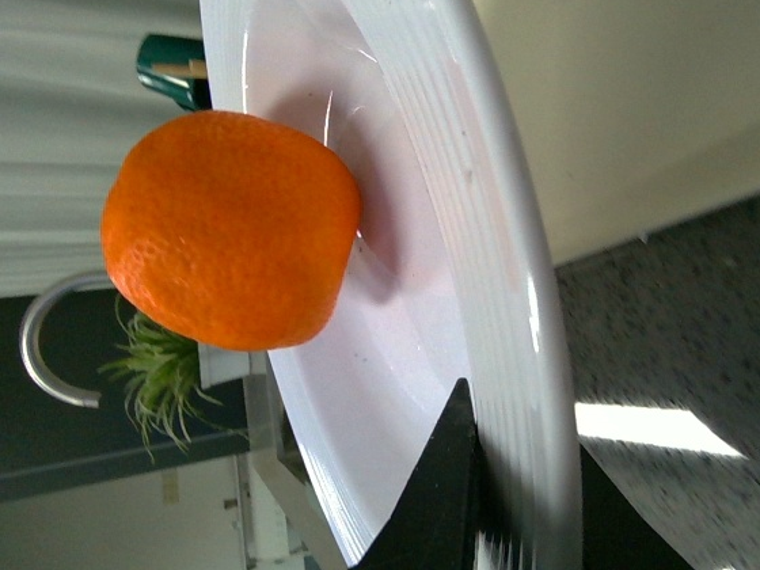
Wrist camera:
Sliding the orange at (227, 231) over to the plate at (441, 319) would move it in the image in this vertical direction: down.
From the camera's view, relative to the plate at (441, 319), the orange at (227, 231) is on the left.
